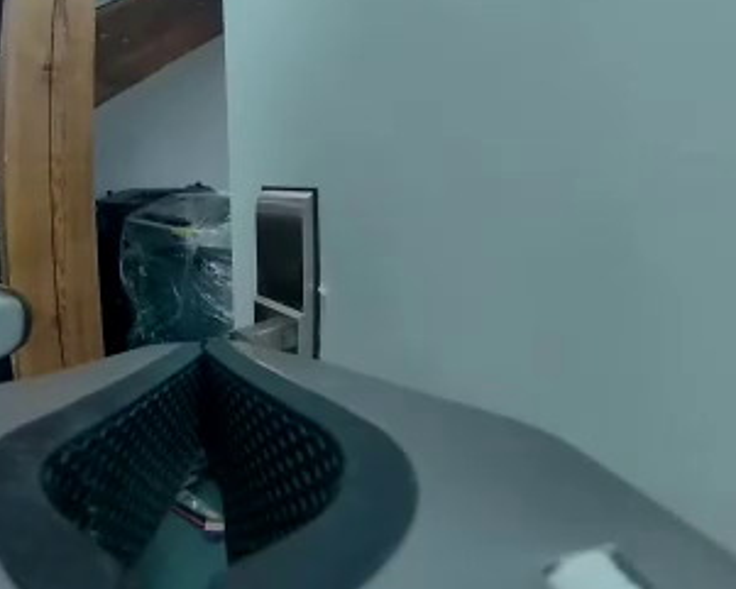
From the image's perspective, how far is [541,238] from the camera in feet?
0.643

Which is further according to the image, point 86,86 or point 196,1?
point 196,1

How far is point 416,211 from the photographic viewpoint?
0.770ft

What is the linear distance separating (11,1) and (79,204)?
13.56 inches

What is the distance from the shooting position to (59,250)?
432mm

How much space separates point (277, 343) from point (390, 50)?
24.0cm

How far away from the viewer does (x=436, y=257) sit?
23.5cm

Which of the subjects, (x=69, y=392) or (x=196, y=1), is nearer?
(x=69, y=392)

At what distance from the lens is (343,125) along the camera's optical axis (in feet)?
0.816

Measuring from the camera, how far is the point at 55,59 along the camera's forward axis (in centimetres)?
32.4

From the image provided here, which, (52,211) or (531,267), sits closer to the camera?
(531,267)

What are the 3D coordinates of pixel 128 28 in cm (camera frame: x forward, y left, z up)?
(47.8, 43.2, 50.7)

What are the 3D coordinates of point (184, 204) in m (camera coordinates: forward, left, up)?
(0.981, 0.530, 0.252)

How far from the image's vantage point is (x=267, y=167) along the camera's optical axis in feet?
1.014

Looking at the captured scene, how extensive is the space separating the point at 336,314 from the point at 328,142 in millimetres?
130

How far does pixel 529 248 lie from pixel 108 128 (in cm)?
161.9

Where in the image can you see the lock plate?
(282, 248)

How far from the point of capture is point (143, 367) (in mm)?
87
